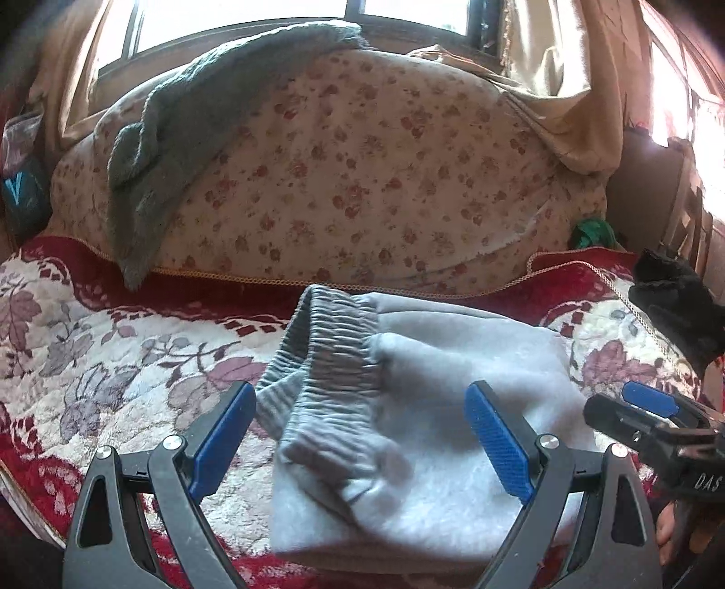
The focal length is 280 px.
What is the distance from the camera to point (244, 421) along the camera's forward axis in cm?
9.4

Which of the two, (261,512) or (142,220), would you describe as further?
(142,220)

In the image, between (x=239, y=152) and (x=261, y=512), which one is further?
(x=239, y=152)

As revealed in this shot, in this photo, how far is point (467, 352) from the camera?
19.4 centimetres

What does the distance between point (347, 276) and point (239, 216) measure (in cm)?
23.2

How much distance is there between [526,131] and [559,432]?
64.6 centimetres

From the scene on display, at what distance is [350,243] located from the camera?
0.485 metres

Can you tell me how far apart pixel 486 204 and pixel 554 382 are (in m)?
0.479

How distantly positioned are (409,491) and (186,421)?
0.742ft

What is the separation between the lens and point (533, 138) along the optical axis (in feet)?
1.571

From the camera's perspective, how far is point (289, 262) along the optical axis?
1.568 feet

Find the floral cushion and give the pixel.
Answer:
[362, 181]

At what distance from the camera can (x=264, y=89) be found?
1.340ft

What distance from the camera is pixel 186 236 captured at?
0.451 metres

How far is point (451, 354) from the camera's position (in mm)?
168

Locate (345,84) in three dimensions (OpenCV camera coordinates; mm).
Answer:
(-32, -446, 432)

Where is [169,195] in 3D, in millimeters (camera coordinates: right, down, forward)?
(-366, -210, 413)

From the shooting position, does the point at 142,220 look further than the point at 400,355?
Yes

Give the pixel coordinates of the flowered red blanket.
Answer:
[113,362]

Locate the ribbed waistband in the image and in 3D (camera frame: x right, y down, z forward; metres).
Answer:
[330, 362], at (-0.018, 0.034, 0.163)
